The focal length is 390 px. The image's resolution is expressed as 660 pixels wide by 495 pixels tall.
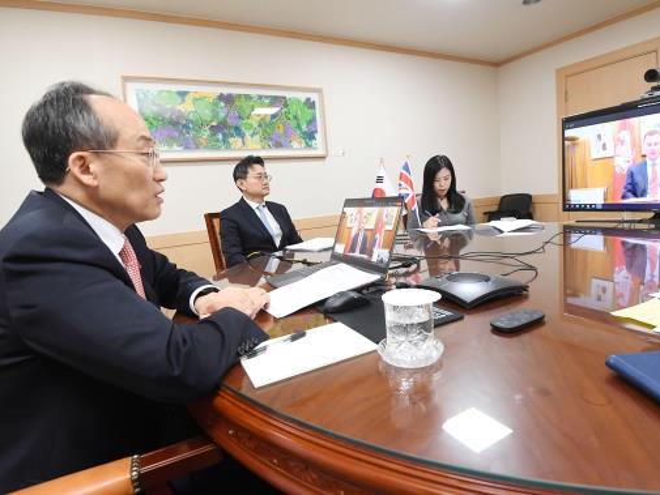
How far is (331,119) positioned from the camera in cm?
380

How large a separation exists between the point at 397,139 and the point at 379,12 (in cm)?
129

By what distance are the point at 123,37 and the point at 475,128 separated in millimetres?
3793

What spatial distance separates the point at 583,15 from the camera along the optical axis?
11.5ft

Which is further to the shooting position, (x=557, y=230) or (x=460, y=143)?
(x=460, y=143)

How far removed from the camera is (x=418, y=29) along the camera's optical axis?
3.66m

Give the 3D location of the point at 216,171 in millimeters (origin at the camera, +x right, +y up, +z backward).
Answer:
(-970, 651, -3366)

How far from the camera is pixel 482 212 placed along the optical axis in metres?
4.92

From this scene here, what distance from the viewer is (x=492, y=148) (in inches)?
192

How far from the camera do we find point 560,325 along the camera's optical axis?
71 cm

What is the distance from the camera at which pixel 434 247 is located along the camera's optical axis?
174 centimetres

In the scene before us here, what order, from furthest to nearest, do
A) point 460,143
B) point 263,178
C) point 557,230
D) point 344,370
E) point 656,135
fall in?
point 460,143 > point 263,178 > point 557,230 > point 656,135 > point 344,370

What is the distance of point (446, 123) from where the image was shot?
178 inches

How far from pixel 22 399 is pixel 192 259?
2704mm

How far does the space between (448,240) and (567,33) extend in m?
3.53

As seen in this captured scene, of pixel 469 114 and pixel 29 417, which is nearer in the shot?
pixel 29 417

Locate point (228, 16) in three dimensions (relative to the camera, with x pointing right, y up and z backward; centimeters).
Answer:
(-82, 188, -318)

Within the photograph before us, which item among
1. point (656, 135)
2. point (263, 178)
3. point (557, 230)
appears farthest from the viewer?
point (263, 178)

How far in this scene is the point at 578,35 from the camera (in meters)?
3.90

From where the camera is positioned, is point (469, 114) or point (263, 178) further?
point (469, 114)

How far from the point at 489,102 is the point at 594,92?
121 cm

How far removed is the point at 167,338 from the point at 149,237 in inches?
110

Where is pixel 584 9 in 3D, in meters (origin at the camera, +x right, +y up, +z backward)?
(2.32, 2.16, -3.39)
